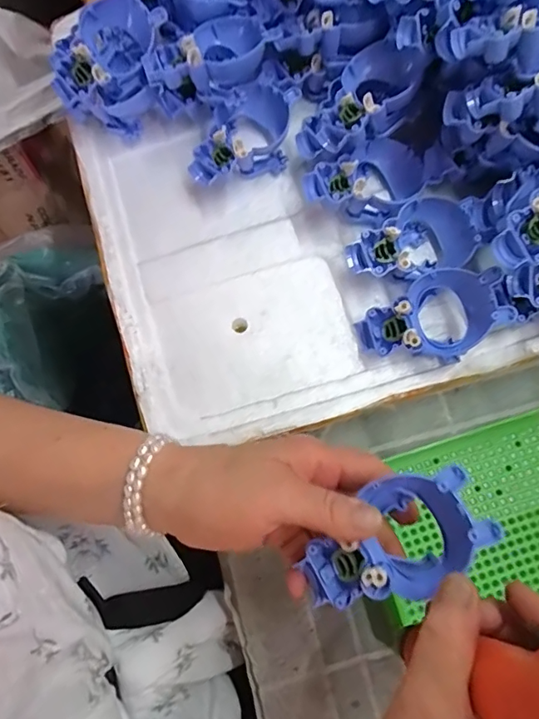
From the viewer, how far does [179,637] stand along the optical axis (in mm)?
349

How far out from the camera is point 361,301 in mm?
381

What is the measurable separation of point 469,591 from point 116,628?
24.8 centimetres

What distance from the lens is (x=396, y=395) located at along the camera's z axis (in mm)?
357

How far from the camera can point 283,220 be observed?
15.63 inches

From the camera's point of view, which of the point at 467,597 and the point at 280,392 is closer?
the point at 467,597

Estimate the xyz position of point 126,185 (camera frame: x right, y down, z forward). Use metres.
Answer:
(-0.120, -0.147, 0.416)

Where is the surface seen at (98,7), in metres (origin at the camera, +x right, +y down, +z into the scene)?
(-0.134, -0.276, 0.387)

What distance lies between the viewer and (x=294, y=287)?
0.385 m

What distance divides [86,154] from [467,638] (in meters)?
0.432

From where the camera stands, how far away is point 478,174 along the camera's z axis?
1.255ft

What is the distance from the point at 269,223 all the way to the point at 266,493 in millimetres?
235

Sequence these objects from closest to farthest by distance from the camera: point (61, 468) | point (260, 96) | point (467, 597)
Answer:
point (467, 597) < point (61, 468) < point (260, 96)

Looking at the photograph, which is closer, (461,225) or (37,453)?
(37,453)

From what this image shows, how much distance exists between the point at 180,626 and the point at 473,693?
22.7cm

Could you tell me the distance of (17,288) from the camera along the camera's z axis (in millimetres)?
588

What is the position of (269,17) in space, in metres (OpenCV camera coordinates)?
(0.000, -0.266, 0.384)

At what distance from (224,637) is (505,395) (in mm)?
294

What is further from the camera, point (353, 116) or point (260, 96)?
point (260, 96)

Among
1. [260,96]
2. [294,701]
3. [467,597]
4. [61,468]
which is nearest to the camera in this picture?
[467,597]

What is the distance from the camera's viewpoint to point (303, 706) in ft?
1.126

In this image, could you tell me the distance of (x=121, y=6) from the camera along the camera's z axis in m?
0.386

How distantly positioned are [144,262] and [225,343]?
0.315ft
